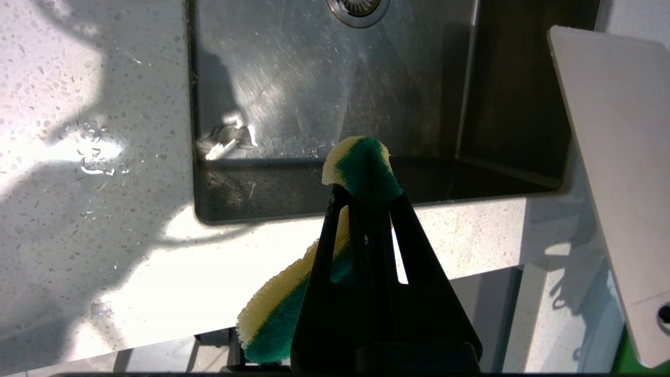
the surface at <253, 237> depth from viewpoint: 0.299 metres.
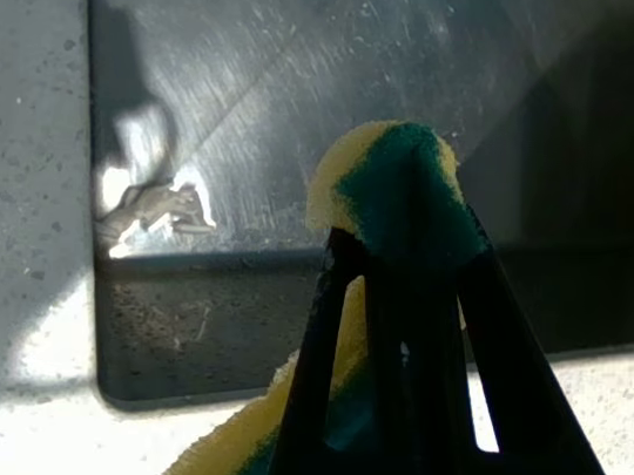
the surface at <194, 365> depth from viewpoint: 0.353 metres.
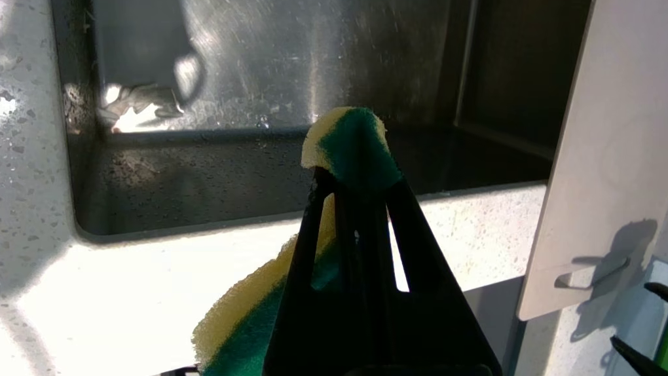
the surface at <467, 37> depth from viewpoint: 0.567 metres.
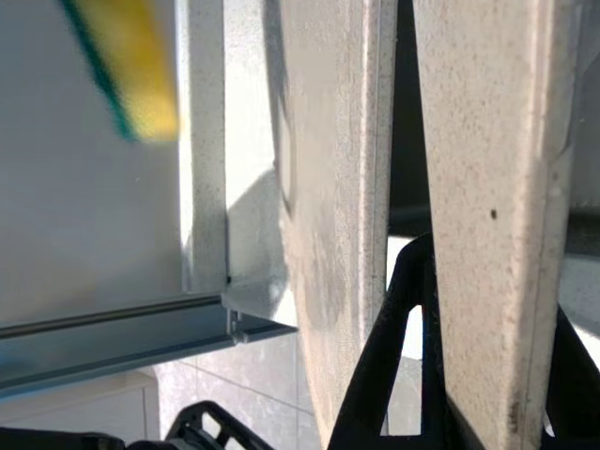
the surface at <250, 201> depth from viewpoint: 0.686 metres.
